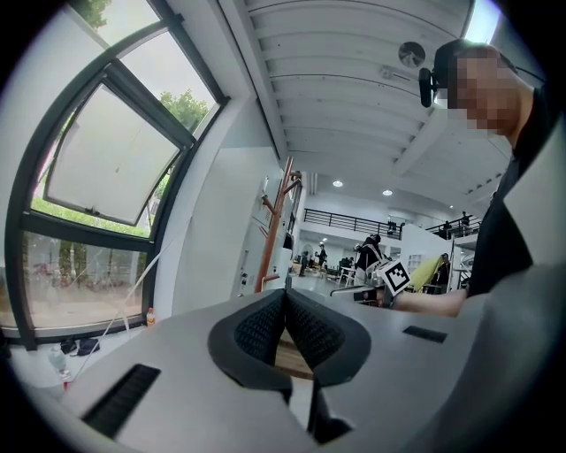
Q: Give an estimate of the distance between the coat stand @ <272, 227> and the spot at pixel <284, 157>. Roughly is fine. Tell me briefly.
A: About 212 cm, straight-line.
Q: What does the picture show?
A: A fisheye view past a gripper's dark jaws shows a bright indoor space with a large window on the left, a person in a cap on the right, and a railed upper level in the background.
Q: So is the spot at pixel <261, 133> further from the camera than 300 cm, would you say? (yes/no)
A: no
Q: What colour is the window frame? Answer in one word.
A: Black
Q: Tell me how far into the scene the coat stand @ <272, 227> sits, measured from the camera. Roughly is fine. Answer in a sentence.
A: The coat stand @ <272, 227> sits about 58 cm away.
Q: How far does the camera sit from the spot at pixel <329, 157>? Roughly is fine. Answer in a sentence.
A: The depth is 223 cm.
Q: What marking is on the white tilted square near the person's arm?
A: A black and white fiducial-style pattern
